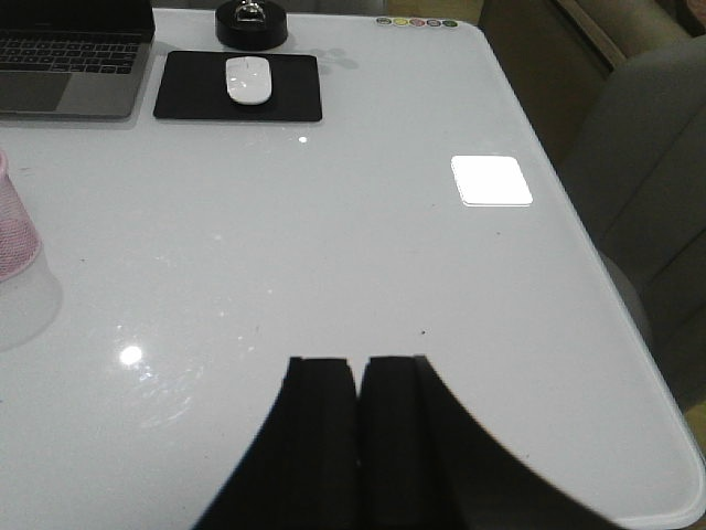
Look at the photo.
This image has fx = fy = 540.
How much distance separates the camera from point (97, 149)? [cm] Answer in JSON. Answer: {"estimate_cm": 62.1}
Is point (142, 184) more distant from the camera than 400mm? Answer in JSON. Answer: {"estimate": true}
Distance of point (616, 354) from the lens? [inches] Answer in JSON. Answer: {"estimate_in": 19.4}
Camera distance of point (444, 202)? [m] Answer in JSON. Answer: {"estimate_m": 0.612}
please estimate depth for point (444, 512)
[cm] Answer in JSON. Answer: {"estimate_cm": 7.5}
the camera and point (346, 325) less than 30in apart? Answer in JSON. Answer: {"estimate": true}
